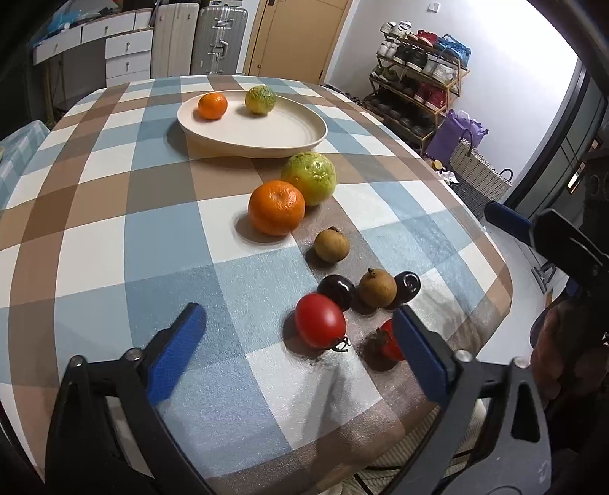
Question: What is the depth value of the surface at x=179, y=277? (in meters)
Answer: roughly 0.139 m

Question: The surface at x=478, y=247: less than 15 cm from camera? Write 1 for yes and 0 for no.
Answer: 0

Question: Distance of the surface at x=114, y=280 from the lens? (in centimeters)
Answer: roughly 12.1 cm

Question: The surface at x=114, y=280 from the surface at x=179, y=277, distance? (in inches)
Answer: roughly 2.0 in

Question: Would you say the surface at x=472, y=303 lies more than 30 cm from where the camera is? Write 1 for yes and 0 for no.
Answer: 0

